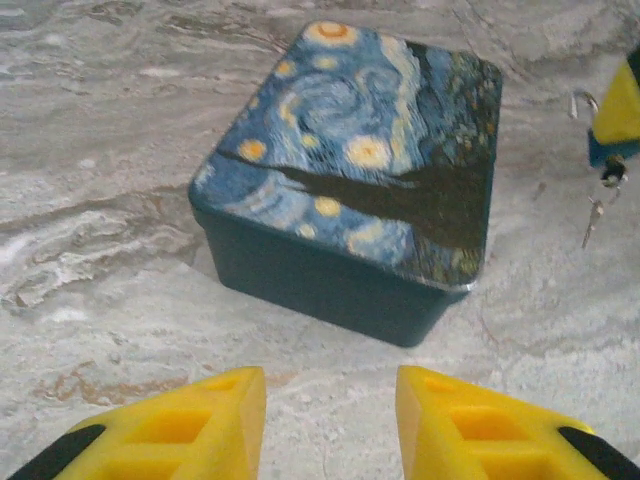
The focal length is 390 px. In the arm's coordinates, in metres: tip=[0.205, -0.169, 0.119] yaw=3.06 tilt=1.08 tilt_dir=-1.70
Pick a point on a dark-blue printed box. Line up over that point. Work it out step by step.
Dark-blue printed box: at (349, 190)
Where the gripper would land: (312, 453)
Error right in the picture ≈ 0.011 m
Error up in the picture ≈ 0.095 m
Picture right, in the arm's axes = (cos(yaw), sin(yaw)) = (cos(3.06), sin(3.06)) = (-0.997, 0.082)
Picture up, in the arm's axes = (-sin(yaw), cos(yaw)) = (-0.082, -0.997)
Move = error right × picture right + error up × picture up = 0.011 × (-0.997, 0.082) + 0.095 × (-0.082, -0.997) = (-0.019, -0.094) m
New position = tip + move = (0.205, -0.169) + (-0.019, -0.094) = (0.186, -0.263) m
Length of the move = √((-0.019)² + (-0.094)²) = 0.096 m
Lined up before moving (within 0.02 m)? 0.096 ≥ 0.02, so no
